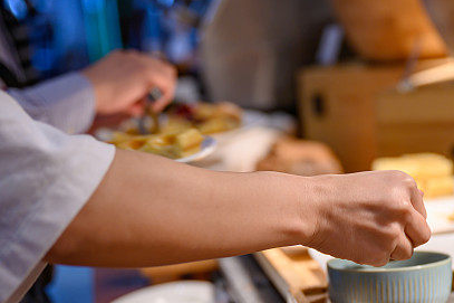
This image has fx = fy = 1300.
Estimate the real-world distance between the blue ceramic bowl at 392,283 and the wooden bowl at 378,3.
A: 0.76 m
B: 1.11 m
B
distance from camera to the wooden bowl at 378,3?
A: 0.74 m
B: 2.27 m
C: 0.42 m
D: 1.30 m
B
